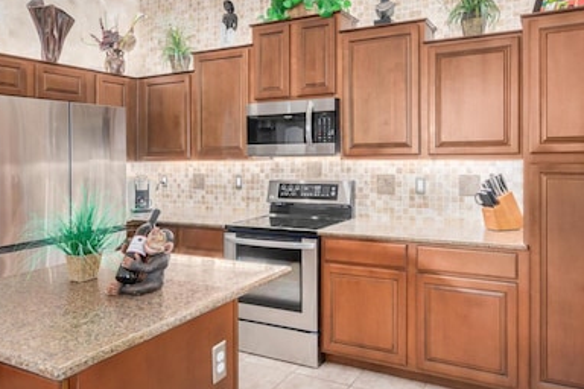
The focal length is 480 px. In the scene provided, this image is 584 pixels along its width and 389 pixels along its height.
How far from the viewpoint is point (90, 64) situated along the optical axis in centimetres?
436

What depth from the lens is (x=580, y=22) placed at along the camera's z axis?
2.30m

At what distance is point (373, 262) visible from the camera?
9.79 ft

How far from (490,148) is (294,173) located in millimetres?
1602

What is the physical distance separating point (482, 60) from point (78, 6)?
11.4ft

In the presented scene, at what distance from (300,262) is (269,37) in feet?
5.48

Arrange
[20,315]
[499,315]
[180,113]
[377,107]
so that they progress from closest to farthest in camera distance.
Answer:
1. [20,315]
2. [499,315]
3. [377,107]
4. [180,113]

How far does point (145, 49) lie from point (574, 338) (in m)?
4.34

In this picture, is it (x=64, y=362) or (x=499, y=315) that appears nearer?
(x=64, y=362)

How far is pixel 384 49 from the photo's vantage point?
3.08 metres

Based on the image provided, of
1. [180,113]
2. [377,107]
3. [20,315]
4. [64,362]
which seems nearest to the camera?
[64,362]

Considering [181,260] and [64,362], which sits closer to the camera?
[64,362]

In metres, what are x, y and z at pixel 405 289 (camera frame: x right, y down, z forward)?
(0.68, 0.56, 2.90)

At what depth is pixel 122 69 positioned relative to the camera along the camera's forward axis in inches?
170

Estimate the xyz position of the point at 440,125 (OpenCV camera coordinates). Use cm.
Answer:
(94, -44, 295)

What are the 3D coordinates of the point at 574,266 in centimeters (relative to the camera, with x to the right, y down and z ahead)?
(145, 37, 244)

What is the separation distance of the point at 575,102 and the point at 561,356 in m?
1.32

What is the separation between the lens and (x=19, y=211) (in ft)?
9.94

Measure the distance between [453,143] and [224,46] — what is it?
221 cm

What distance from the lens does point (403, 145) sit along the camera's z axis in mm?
3083

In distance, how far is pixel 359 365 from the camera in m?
3.21

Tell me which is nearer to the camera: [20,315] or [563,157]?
[20,315]

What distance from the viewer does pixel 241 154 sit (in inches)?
150
